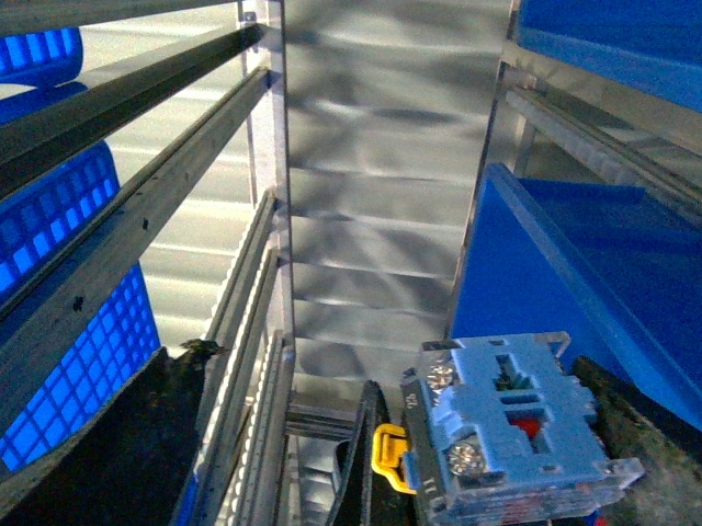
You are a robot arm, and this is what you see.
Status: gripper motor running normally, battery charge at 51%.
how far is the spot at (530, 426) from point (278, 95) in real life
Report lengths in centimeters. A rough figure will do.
100
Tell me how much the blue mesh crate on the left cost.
I can't tell what the crate cost from a photo.
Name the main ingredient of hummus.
Chickpeas
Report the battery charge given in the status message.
The battery charge is 51%.
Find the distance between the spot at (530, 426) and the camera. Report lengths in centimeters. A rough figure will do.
9
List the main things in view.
Blue mesh crates, solid blue bins, metal rails, a slatted metallic wall, a light-blue device with a yellow clip
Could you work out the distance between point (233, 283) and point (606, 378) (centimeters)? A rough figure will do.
74
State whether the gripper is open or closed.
The gripper looks open, with its dark fingers spread apart.
